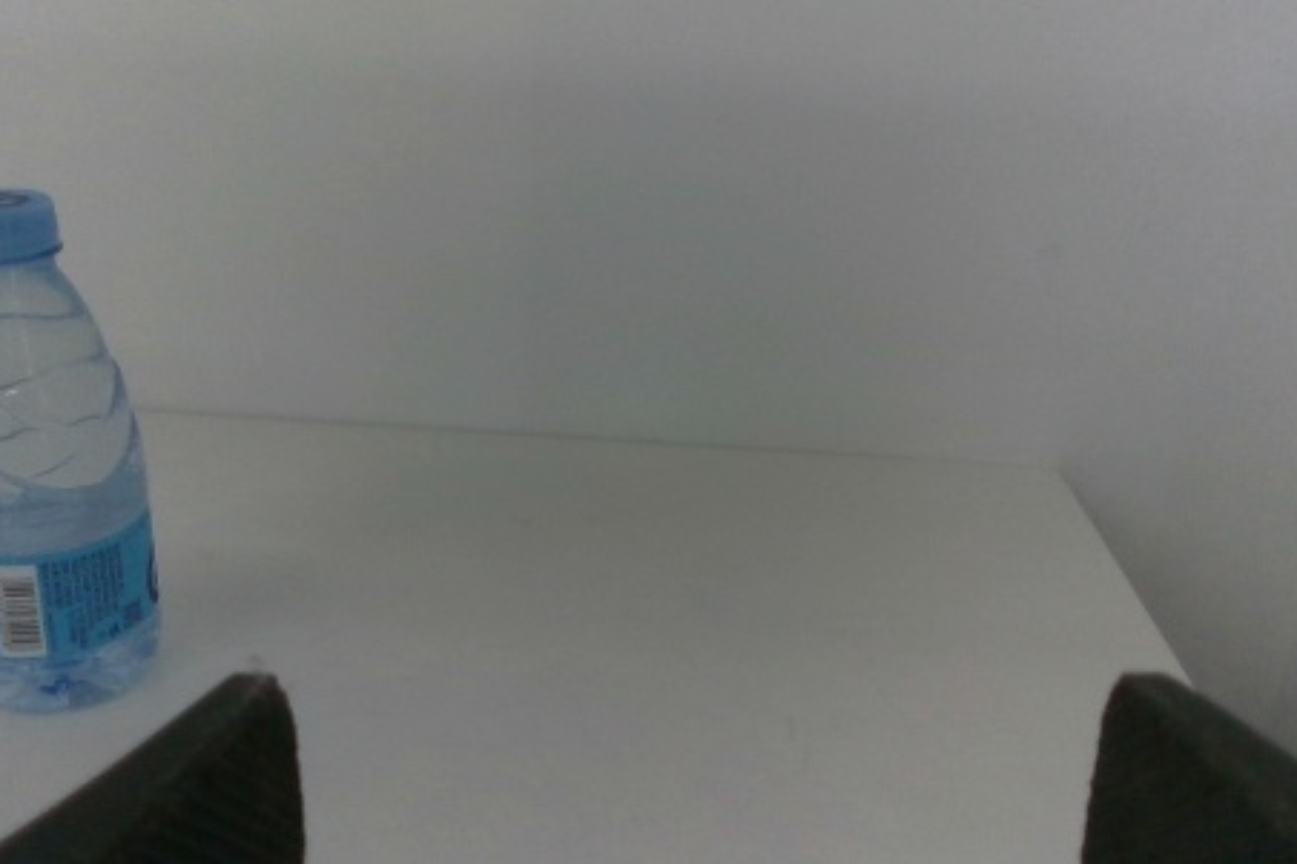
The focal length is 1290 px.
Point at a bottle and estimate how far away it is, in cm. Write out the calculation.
Position in the image: (32, 449)
Opposite edges: (1, 189), (58, 706)
Apparent size = sqrt((58 - 1)^2 + (706 - 189)^2) = 520 px
True size: about 16.5 cm
Distance from the camera = focal length * true size / apparent size = 1290 * 16.5 / 520 = 40.9 cm
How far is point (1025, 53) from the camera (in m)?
0.573
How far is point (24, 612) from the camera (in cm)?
40.9
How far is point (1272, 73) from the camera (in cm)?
57.3
